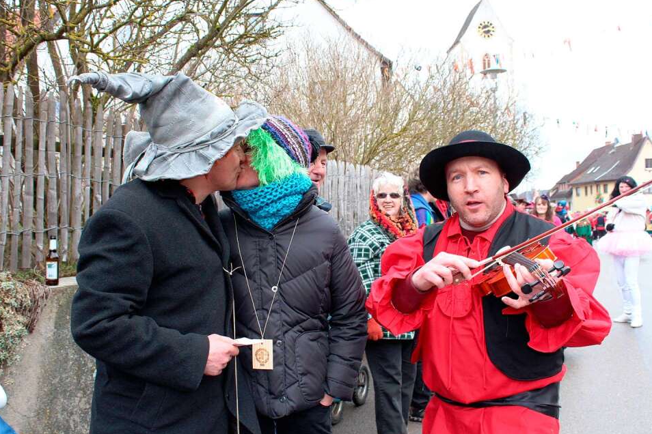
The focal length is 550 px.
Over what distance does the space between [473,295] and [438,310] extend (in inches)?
7.2

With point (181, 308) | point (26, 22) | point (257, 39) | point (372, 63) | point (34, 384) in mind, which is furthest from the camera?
point (372, 63)

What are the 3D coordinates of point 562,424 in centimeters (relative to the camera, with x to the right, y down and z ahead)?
(205, 181, 479)

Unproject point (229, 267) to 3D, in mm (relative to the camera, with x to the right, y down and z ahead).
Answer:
(-411, 218, 2373)

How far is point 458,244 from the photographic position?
2385 mm

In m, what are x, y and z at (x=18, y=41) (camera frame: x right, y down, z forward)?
(-2.96, -1.70, 5.36)

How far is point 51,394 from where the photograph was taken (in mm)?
3474

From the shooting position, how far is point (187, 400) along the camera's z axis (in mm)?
2008

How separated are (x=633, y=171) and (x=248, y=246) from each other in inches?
2393

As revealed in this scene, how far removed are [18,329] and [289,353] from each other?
1.92 meters

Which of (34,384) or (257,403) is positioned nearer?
(257,403)

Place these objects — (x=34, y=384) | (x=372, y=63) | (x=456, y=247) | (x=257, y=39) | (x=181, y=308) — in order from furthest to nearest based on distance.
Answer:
(x=372, y=63) → (x=257, y=39) → (x=34, y=384) → (x=456, y=247) → (x=181, y=308)

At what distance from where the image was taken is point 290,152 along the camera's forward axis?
251 cm

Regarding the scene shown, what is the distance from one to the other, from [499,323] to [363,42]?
500 inches

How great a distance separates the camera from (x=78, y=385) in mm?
3617

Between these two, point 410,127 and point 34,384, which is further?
point 410,127

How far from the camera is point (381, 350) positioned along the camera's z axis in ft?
12.9

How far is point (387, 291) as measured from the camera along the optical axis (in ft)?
7.46

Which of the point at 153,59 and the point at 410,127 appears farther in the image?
the point at 410,127

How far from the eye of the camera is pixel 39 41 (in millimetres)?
5299

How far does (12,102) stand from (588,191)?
71725 millimetres

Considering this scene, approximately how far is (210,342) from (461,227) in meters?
1.16

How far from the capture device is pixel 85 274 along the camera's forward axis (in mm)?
1814
